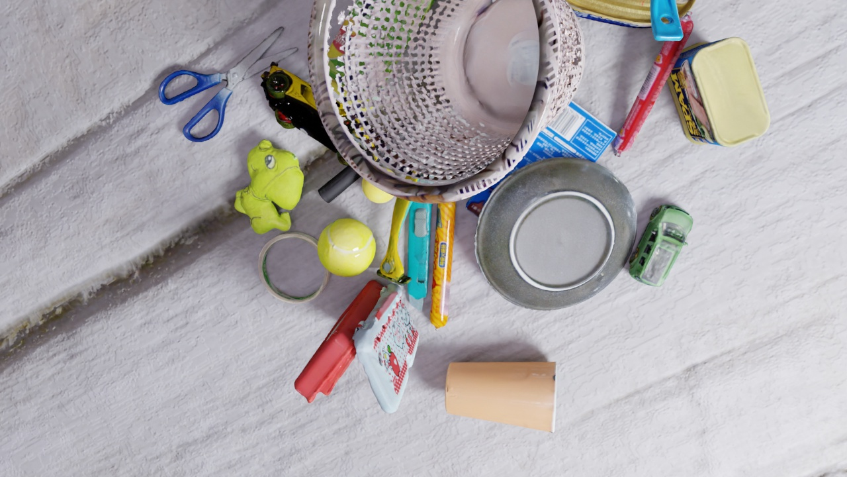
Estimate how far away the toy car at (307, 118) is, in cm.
64.5
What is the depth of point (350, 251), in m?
0.648
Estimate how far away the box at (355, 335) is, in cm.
62.8
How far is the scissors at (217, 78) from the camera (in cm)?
68.1
